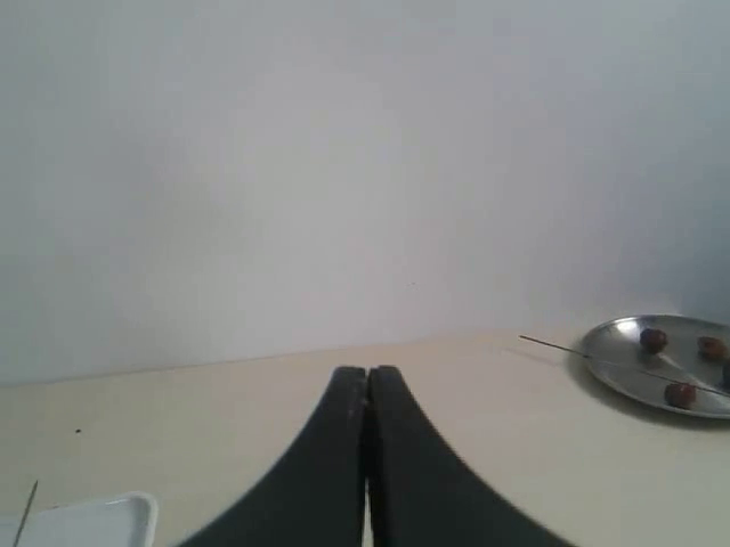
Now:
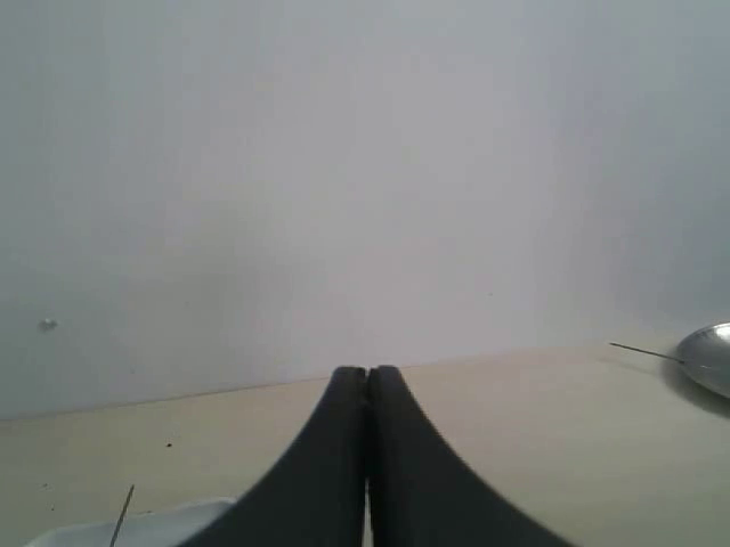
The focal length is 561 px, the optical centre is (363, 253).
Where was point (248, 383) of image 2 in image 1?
[165, 365]
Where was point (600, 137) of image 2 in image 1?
[526, 136]
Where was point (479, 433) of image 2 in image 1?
hidden
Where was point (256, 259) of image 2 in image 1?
[176, 241]
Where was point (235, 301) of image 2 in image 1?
[153, 283]
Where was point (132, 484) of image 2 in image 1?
[36, 480]
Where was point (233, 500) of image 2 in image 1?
[146, 496]
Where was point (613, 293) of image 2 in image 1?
[527, 285]
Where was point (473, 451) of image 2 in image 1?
hidden
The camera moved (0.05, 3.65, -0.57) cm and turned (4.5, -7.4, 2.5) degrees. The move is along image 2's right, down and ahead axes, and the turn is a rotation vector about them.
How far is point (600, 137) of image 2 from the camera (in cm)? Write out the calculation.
In image 1: (526, 136)
Lens distortion: small
Without the rotation = (526, 136) rotated by (-4.5, 7.4, -2.5) degrees = (601, 168)
Parallax in y = 168 - 137 = 31 px
Pixels from centre = 168 - 253 = -85 px
Depth = (focal length × move down - pixels from centre × move ahead) / parallax = (561 × 3.65 - (-85) × (-0.57)) / 31 = (2047.65 - 48.45) / 31 = 1999.2 / 31 = 64.5 cm
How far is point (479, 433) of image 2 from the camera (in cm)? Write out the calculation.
In image 1: hidden, so can't triangulate
Depth by eye ≈ 52.9 cm
